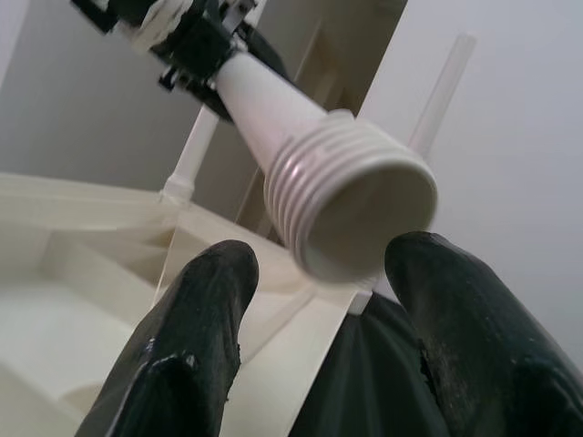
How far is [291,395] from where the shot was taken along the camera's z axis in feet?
0.75

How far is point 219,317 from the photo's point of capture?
0.218ft

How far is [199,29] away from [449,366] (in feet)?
0.73

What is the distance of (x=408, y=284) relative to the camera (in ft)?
0.29

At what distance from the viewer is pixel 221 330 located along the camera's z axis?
0.219ft

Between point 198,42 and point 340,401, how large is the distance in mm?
262

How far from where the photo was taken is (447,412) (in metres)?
0.07

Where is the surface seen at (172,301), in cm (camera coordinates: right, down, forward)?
(-2.2, 1.6, 6.6)

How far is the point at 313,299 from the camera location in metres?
0.46

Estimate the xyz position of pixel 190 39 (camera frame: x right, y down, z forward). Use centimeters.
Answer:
(-6.2, -10.6, 22.2)

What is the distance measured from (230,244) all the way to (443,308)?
0.05m

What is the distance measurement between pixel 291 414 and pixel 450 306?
0.17m

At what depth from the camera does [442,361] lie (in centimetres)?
6.9

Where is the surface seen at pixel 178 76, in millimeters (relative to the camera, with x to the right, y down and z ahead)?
(-77, -92, 247)

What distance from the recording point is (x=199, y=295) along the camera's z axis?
68 millimetres

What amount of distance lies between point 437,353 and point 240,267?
0.04 metres

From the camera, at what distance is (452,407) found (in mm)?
66
